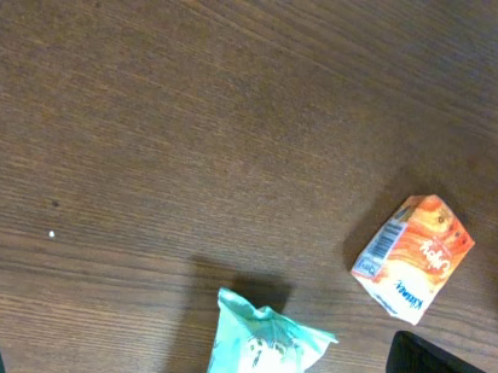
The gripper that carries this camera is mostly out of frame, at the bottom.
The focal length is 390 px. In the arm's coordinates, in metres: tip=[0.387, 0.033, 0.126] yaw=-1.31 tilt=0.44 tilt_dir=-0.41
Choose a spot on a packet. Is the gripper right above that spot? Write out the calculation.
Packet: pixel (416, 251)
Spot straight below the gripper: (128, 248)
Gap right in the picture ≈ 0.185 m
Gap up in the picture ≈ -0.006 m
Picture right, in the arm's axes = (cos(yaw), sin(yaw)) = (cos(-1.31), sin(-1.31)) = (0.258, -0.966)
Picture up, in the arm's axes = (-sin(yaw), cos(yaw)) = (0.966, 0.258)
Move = gap right × picture right + gap up × picture up = 0.185 × (0.258, -0.966) + (-0.006) × (0.966, 0.258) = (0.042, -0.180) m
Target = tip + move = (0.387, 0.033) + (0.042, -0.180) = (0.429, -0.147) m
Length of the move = √(0.042² + (-0.180)²) = 0.185 m
Lined up (within 0.02 m)? 0.185 ≥ 0.02, so no
